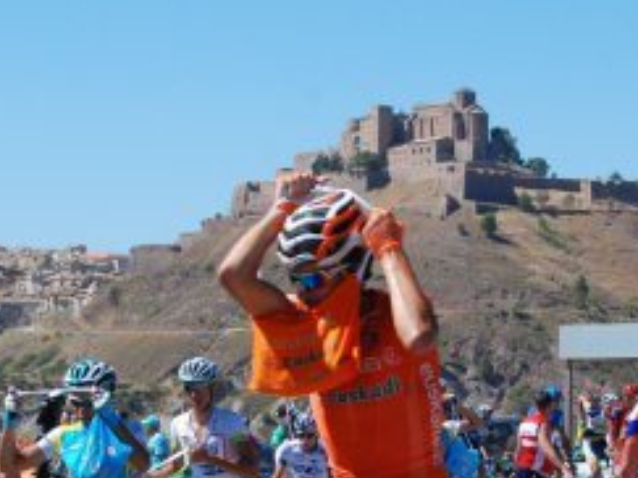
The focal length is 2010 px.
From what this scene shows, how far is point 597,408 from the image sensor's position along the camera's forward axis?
35.5 meters

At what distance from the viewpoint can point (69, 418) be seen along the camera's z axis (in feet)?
40.1

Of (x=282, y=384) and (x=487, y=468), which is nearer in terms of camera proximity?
(x=282, y=384)

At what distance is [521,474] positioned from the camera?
77.3ft

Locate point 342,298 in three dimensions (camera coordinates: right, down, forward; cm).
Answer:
(7, 17, 574)

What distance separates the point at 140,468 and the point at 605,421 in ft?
76.1

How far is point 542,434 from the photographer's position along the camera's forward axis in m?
22.7

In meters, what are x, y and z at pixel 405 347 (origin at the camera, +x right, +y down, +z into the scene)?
(0.24, 0.30, 5.63)

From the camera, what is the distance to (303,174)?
6.04 metres

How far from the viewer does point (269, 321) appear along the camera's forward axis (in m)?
5.73

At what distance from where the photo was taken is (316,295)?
226 inches

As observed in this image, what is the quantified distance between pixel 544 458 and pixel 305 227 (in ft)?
57.9

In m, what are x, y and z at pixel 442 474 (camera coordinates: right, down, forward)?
(0.36, 0.69, 5.88)

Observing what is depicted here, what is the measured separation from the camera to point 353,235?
18.7ft

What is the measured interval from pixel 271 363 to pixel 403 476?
50cm

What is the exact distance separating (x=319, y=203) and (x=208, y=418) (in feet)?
24.1

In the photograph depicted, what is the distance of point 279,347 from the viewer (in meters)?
5.74

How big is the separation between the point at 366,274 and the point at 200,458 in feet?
23.0

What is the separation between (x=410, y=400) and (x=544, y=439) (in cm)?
1718
